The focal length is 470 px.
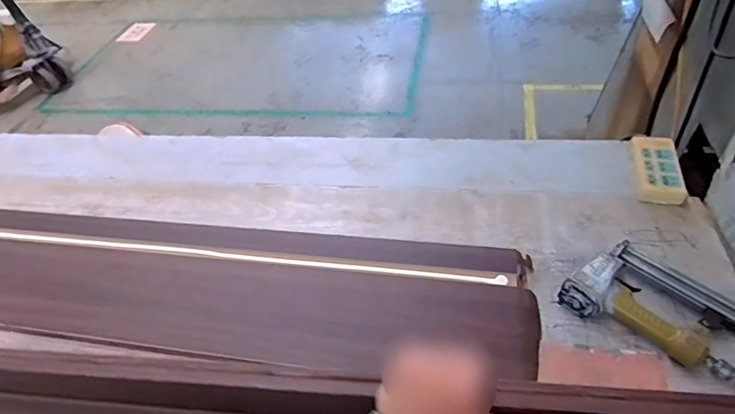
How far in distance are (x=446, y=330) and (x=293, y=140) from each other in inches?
24.75

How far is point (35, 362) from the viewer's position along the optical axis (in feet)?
1.49

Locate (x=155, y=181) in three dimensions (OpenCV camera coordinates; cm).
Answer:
(-49.4, -5.8, 108.7)

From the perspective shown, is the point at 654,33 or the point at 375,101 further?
the point at 375,101

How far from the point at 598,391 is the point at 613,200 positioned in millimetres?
653

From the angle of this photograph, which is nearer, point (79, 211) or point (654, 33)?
point (79, 211)

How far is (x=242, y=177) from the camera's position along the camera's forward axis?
3.506 feet

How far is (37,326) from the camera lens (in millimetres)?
828

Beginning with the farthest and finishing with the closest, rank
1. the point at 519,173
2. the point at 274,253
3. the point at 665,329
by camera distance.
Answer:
the point at 519,173, the point at 274,253, the point at 665,329

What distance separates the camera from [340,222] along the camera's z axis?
3.076 feet

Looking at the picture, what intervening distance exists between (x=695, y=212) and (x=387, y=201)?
1.928 ft

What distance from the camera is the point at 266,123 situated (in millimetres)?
2672

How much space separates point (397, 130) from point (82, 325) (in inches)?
82.55

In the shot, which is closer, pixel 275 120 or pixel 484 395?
pixel 484 395

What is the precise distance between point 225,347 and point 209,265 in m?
0.18

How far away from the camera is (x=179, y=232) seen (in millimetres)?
942

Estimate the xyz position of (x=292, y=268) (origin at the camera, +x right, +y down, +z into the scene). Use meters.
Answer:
(-0.132, 0.107, 0.817)

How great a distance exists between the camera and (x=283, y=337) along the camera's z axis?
2.379ft

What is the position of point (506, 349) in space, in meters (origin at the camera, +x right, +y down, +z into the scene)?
(0.211, 0.216, 0.709)

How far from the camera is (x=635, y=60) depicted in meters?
1.54

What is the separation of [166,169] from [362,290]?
2.075 feet

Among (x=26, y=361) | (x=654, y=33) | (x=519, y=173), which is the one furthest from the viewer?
(x=654, y=33)

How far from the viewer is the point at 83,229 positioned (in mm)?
983
